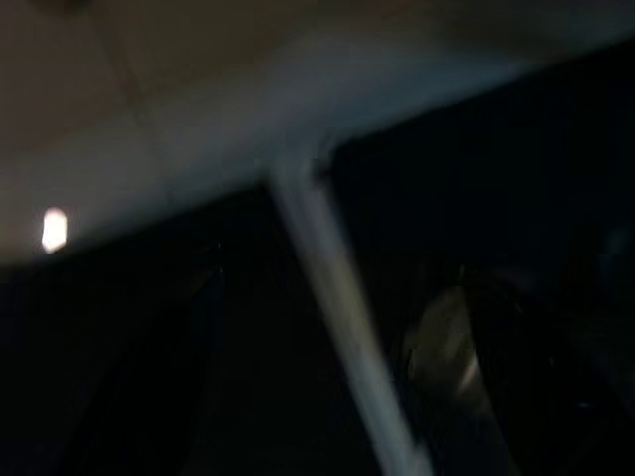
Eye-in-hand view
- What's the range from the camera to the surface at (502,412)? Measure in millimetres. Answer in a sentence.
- The depth of the surface at (502,412) is 82 millimetres.
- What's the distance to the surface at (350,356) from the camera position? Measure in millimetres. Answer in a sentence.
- Along the camera's viewing axis, the surface at (350,356) is 573 millimetres out.
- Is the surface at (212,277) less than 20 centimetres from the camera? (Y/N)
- Y
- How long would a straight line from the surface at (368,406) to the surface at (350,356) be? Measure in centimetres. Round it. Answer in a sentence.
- Measured in 3D, the distance from the surface at (368,406) to the surface at (350,356) is 7 centimetres.
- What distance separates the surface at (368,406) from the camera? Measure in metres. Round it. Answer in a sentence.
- The z-distance from the camera to the surface at (368,406) is 0.57 metres.
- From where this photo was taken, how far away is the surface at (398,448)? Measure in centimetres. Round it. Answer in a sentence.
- The surface at (398,448) has a depth from the camera of 57 centimetres.
